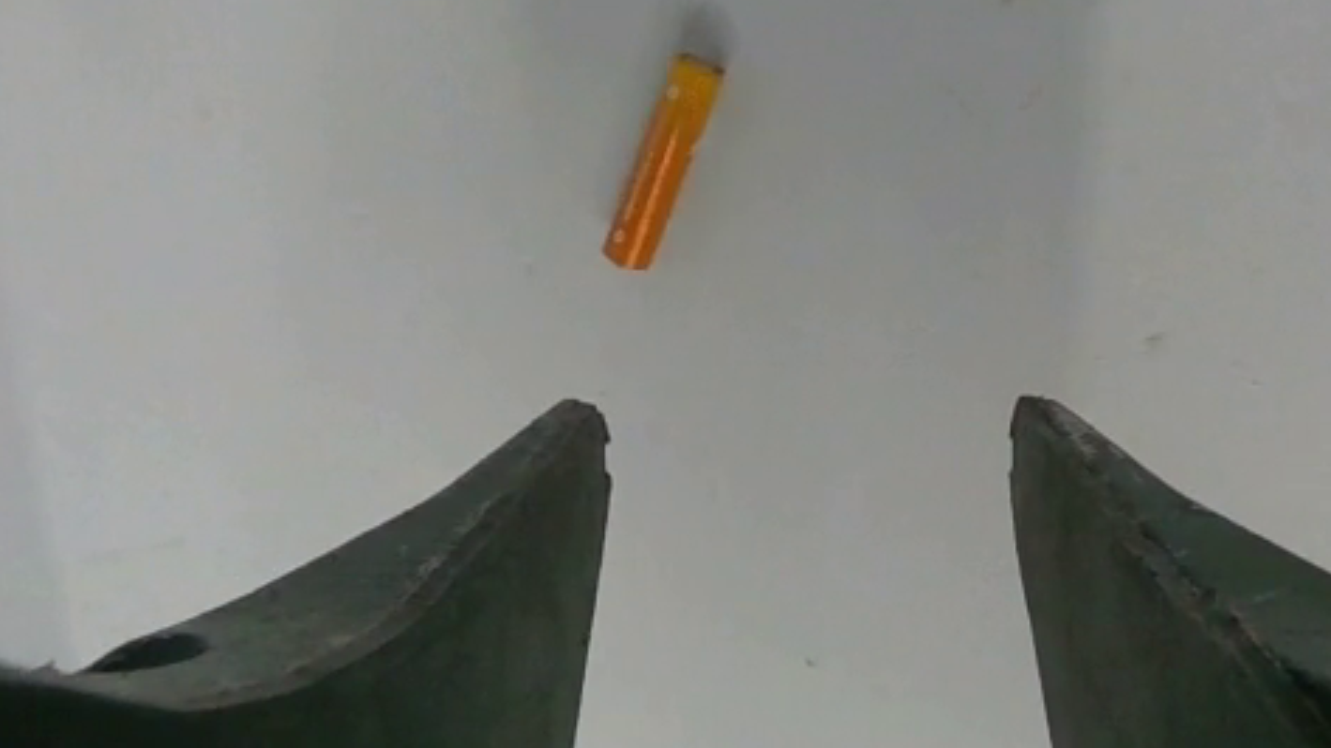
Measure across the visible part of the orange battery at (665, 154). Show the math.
True size ~ 4.4 cm
Edges: (625, 265), (702, 56)
Apparent size = sqrt((702 - 625)**2 + (265 - 56)**2) = 223 px
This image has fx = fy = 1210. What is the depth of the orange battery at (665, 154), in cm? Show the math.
Distance from the camera = focal length * true size / apparent size = 1210 * 4.4 / 223 = 23.9 cm
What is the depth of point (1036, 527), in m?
0.13
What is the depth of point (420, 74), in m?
0.25
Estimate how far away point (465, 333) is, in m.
0.27
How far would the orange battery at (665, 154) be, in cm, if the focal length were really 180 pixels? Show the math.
Distance from the camera = focal length * true size / apparent size = 180 * 4.4 / 223 = 3.6 cm
